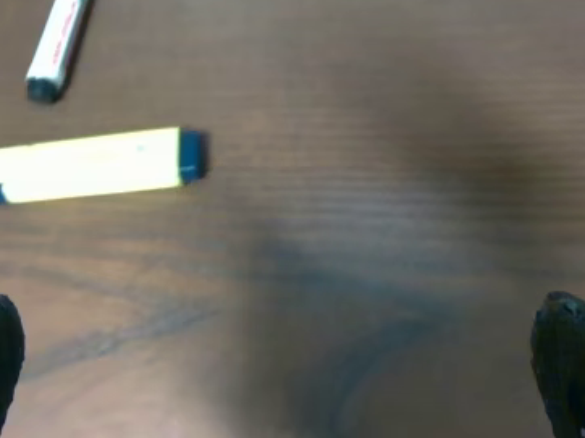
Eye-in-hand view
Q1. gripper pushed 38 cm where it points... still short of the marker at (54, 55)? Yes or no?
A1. no

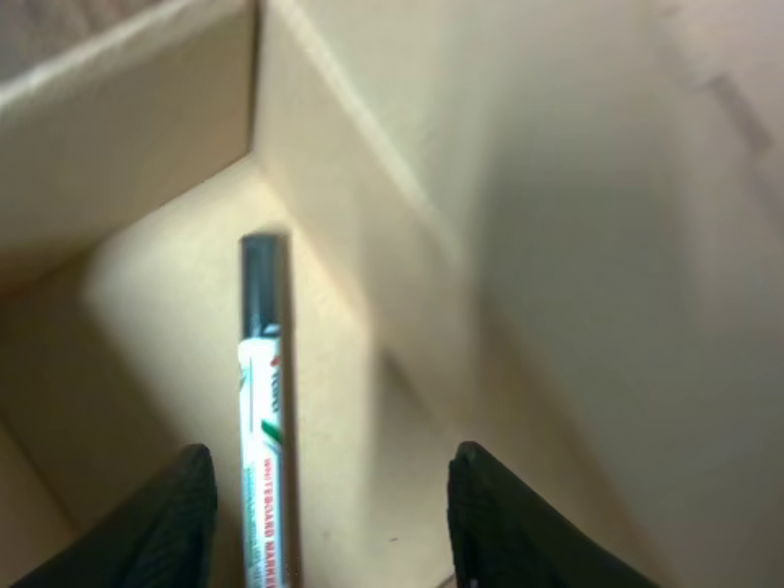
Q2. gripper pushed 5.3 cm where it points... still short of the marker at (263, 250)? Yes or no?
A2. yes

